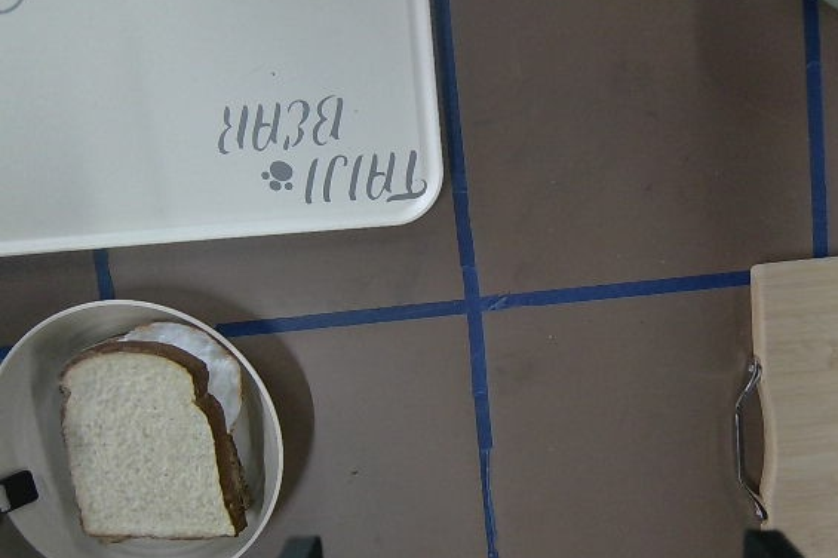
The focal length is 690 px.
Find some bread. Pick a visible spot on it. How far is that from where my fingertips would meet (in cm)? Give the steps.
Where the fingertips would meet: at (528, 548), depth ≈ 16.0 cm
Bread: at (150, 447), depth ≈ 43.8 cm
Ahead = object depth - fingertip depth = 43.8 - 16.0 = 27.8 cm
Right of the fingertips ≈ -22.0 cm
Down from the fingertips ≈ 3.6 cm
Straight-line distance = sqrt(ahead^2 + right^2 + down^2) = sqrt(27.8^2 + (-22.0)^2 + 3.6^2) = 35.6 cm
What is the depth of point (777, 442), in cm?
46.4
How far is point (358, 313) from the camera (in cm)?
46.7
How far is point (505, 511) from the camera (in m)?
0.48
